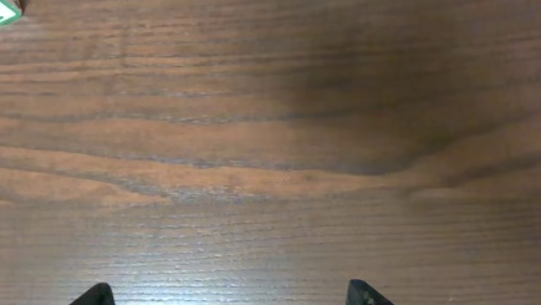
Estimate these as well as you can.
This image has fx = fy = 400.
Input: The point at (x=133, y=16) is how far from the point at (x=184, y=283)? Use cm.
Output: 16.6cm.
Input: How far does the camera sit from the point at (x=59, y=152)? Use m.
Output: 0.237m.
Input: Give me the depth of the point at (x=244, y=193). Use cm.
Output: 23.6cm.
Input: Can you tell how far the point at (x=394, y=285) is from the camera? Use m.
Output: 0.231m.
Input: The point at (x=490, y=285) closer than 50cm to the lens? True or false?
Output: True.
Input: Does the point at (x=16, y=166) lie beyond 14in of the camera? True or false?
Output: False.
